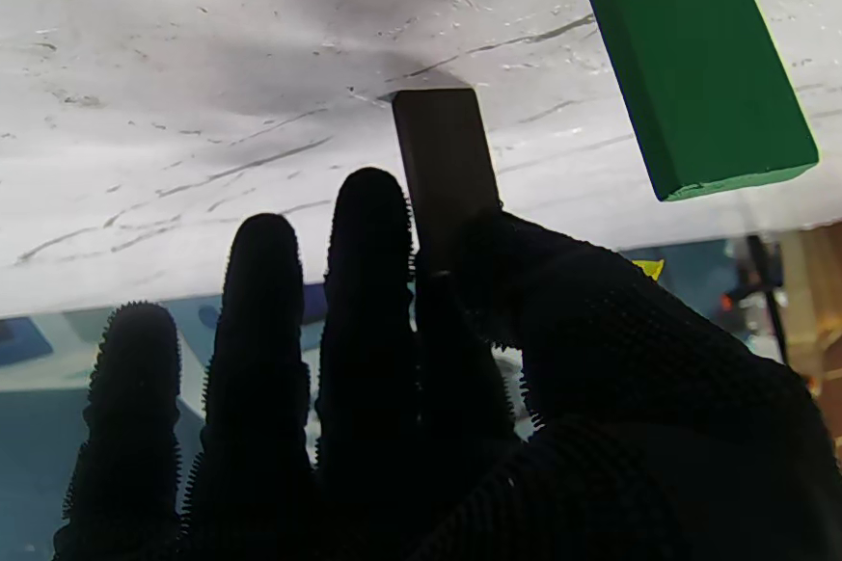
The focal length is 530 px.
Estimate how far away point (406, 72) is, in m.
0.11
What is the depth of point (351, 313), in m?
0.11
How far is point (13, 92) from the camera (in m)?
0.10
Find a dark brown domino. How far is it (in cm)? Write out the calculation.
Position in the image: (444, 156)
Opposite edges: (407, 183), (492, 166)
Apparent size = sqrt((492 - 407)^2 + (183 - 166)^2) = 87 px
True size: about 1.9 cm
Depth = focal length * true size / apparent size = 530 * 1.9 / 87 = 11.6 cm
